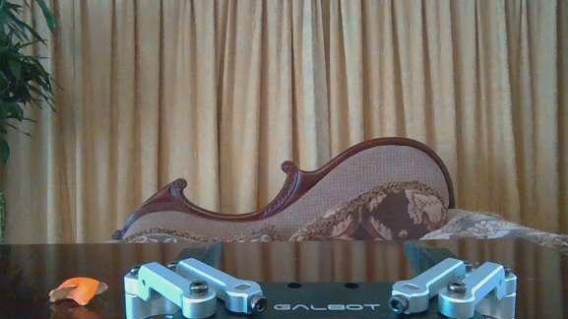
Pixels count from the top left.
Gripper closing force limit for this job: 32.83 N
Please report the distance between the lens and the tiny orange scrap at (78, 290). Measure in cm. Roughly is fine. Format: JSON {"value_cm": 44}
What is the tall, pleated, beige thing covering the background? It is a curtain.
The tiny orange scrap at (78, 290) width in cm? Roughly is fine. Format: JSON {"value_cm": 3}
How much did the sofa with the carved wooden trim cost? Can't tell from the photo.
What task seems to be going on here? Possibly picking up a small orange item.
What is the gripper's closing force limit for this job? 32.83 N
